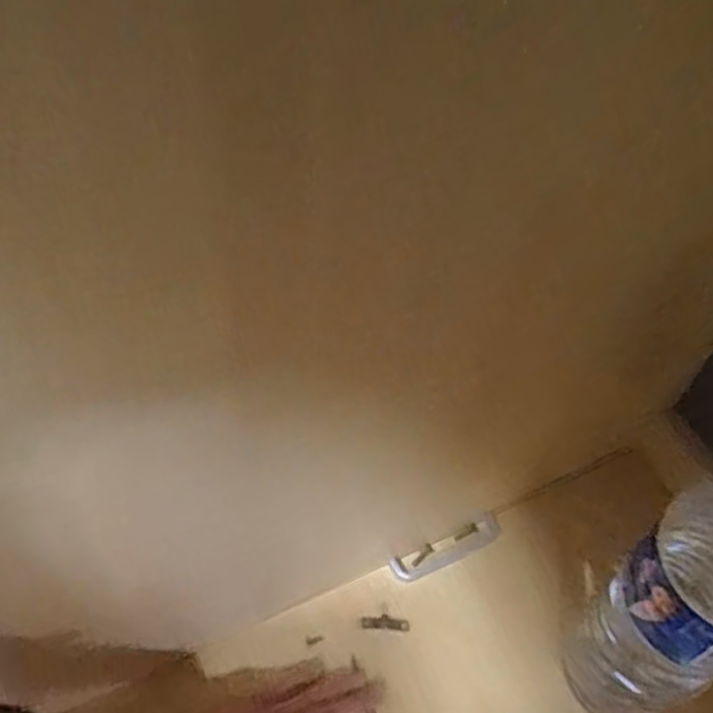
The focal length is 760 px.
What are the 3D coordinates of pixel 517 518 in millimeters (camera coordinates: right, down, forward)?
(141, 142, 670)

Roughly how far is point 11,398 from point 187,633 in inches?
11.96

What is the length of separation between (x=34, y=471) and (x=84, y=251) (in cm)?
11.7

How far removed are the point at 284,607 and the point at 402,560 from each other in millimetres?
104

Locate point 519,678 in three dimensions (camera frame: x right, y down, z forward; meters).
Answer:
(0.125, 0.246, 0.583)

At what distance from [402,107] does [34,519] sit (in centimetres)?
24.9

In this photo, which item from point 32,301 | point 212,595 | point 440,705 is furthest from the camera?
point 440,705

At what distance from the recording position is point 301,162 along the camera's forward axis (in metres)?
0.30

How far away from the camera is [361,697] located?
55.2 cm

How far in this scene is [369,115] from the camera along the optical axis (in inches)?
12.08

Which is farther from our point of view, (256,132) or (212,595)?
(212,595)

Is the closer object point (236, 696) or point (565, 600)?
point (236, 696)

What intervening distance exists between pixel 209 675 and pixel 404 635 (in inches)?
5.99

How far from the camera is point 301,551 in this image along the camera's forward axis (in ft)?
1.76

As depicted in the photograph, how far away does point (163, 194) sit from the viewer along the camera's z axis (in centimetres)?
26.4

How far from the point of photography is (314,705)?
540 mm

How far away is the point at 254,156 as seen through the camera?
27.9 centimetres

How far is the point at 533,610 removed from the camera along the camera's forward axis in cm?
61.8

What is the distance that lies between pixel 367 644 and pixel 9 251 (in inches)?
17.79

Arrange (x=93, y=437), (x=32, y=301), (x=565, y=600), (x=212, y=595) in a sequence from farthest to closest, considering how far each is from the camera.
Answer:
(x=565, y=600) > (x=212, y=595) > (x=93, y=437) > (x=32, y=301)

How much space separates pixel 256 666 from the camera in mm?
582

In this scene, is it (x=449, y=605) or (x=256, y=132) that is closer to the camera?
(x=256, y=132)

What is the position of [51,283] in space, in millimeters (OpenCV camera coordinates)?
(-106, -25, 264)
